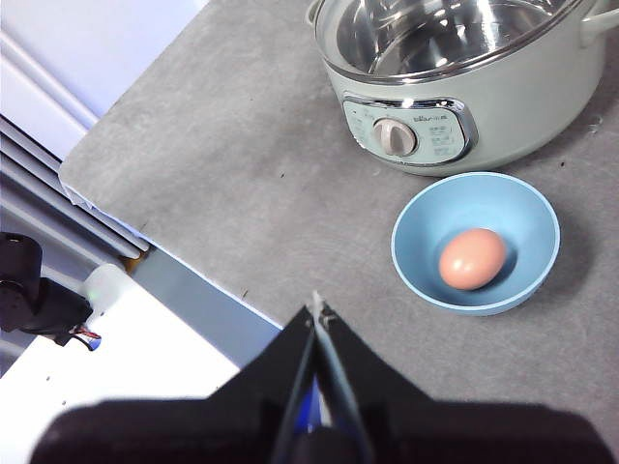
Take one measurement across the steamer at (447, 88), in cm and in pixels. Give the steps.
Real size ≈ 22.4 cm
Endpoints: (333, 88), (595, 88)
Size in the image = 595 - 333 = 262 px
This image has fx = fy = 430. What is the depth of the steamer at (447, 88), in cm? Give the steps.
Depth = focal length * real size / size in the image = 430 * 22.4 / 262 = 36.8 cm
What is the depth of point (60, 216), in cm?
149.1
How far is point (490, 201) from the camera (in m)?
0.368
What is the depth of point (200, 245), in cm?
53.3
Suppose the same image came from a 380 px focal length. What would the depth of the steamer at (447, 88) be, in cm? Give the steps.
Depth = focal length * real size / size in the image = 380 * 22.4 / 262 = 32.5 cm
